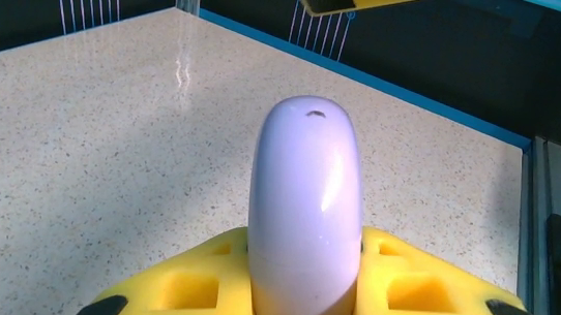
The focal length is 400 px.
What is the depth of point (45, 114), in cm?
46.8
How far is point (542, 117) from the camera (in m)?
0.650
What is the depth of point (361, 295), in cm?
6.2
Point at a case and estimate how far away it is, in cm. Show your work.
Position in the image: (305, 221)
Opposite edges: (248, 218), (362, 218)
Size in pixels = 362 − 248 = 114 px
Real size ≈ 1.9 cm
Depth = focal length × real size / size in pixels = 400 × 1.9 / 114 = 6.7 cm
